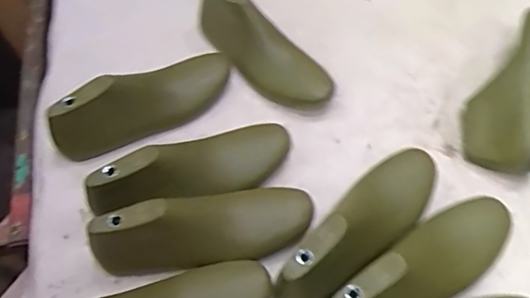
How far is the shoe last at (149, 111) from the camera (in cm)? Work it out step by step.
Edges: (50, 134), (230, 66)
Real size ≈ 24.7 cm
Apparent size = sqrt((230 - 50)^2 + (134 - 66)^2) = 192 px
Focal length ≈ 520 px
Depth = focal length * real size / apparent size = 520 * 24.7 / 192 = 66.9 cm
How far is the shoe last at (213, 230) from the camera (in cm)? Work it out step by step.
Edges: (89, 243), (312, 217)
Real size ≈ 24.9 cm
Apparent size = sqrt((312 - 89)^2 + (243 - 217)^2) = 225 px
Depth = focal length * real size / apparent size = 520 * 24.9 / 225 = 57.5 cm
